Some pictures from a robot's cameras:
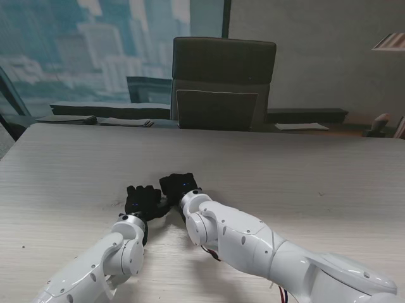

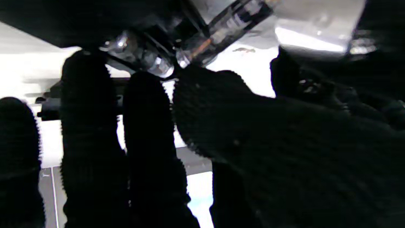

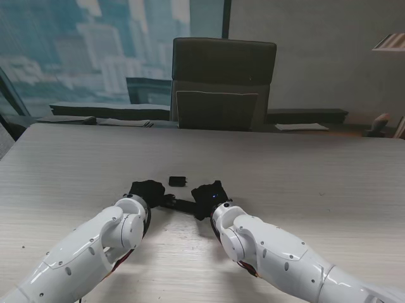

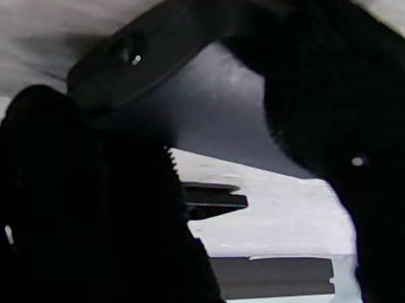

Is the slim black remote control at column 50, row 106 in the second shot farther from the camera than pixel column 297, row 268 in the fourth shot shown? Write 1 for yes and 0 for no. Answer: 0
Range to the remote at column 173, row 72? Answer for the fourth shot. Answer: 3.3 in
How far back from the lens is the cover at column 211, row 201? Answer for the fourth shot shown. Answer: 9.4 in
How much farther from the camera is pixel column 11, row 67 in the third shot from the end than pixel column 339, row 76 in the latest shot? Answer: 1.2 in
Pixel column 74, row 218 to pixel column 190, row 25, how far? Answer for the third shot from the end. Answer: 2.7 in
